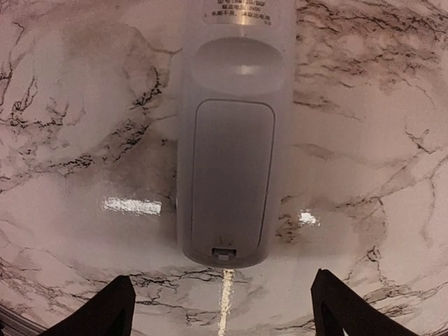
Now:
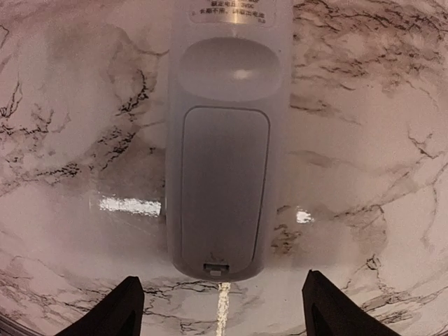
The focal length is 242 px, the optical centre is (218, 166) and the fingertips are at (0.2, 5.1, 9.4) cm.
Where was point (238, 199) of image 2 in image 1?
[246, 184]
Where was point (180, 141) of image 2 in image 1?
[193, 131]
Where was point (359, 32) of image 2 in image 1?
[358, 33]
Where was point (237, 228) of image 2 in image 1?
[245, 212]
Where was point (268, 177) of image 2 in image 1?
[273, 166]
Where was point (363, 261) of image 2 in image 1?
[364, 252]
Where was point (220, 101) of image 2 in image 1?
[229, 95]
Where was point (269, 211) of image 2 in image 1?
[274, 199]
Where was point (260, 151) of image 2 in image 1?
[266, 142]
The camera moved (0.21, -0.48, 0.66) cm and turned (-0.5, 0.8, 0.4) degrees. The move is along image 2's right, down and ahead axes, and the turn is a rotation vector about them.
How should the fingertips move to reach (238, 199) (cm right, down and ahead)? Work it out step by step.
Match in image 1: (246, 184)
Lens distortion: small
Without the rotation = (246, 184) rotated by (0.5, -0.8, -0.4) degrees = (243, 182)
Parallax in y = 182 − 199 = -17 px
Pixels from centre = 182 − 166 = 16 px
Depth = (focal length × move down − pixels from centre × move ahead) ÷ parallax = (242 × (-0.48) − 16 × 0.66) ÷ (-17) = (-116.16 − 10.56) ÷ (-17) = -126.72 ÷ (-17) = 7.5 cm
Right of the camera = (x − centre x) × depth ÷ focal length = (238 − 218) × 7.5 ÷ 242 = 0.6 cm
Down from the camera = (y − centre y) × depth ÷ focal length = (199 − 166) × 7.5 ÷ 242 = 1.0 cm
Offset = (right, down, depth) − fingertips = (0.6, 1.0, 7.5) − (0.2, 5.1, 9.4) = (0.4, -4.1, -1.9) cm
Between the fingers? no
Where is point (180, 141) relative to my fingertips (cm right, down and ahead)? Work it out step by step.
Match in image 1: (193, 131)
Lens distortion: small
Without the rotation = (193, 131) rotated by (0.5, -0.8, -0.4) degrees = (189, 129)
Parallax in y = 129 − 141 = -12 px
Pixels from centre = 129 − 166 = -37 px
Depth = (focal length × move down − pixels from centre × move ahead) ÷ parallax = (242 × (-0.48) − (-37) × 0.66) ÷ (-12) = (-116.16 − (-24.42)) ÷ (-12) = -91.74 ÷ (-12) = 7.6 cm
Right of the camera = (x − centre x) × depth ÷ focal length = (180 − 218) × 7.6 ÷ 242 = -1.2 cm
Down from the camera = (y − centre y) × depth ÷ focal length = (141 − 166) × 7.6 ÷ 242 = -0.8 cm
Offset = (right, down, depth) − fingertips = (-1.2, -0.8, 7.6) − (0.2, 5.1, 9.4) = (-1.4, -5.9, -1.8) cm
Between the fingers? no
